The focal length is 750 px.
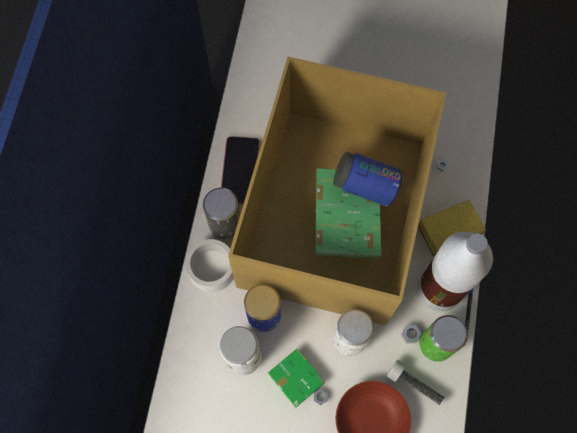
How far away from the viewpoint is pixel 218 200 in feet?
4.609

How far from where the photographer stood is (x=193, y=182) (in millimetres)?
2383

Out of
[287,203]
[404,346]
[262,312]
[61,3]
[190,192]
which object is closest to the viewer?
[61,3]

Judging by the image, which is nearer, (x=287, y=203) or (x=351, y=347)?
(x=351, y=347)

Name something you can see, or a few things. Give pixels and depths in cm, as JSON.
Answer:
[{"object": "box", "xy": [296, 377], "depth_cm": 139.0}, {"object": "jar", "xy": [240, 351], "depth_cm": 128.1}]

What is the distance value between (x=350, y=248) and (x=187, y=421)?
440 mm

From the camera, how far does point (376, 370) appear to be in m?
1.422

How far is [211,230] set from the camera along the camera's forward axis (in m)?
1.485

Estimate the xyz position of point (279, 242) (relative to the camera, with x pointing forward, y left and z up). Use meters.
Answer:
(1.502, 0.018, -0.053)

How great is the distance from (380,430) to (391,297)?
0.294 meters

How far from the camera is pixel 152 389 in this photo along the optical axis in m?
2.172

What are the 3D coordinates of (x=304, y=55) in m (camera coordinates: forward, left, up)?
(1.647, -0.034, 0.352)

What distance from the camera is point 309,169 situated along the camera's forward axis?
1.555 metres

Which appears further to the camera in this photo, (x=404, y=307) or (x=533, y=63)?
(x=533, y=63)

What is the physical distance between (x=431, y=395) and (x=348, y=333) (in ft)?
0.688

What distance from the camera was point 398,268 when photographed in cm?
140.5

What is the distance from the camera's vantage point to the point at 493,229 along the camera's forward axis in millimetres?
2333

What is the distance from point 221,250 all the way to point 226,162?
0.193 m
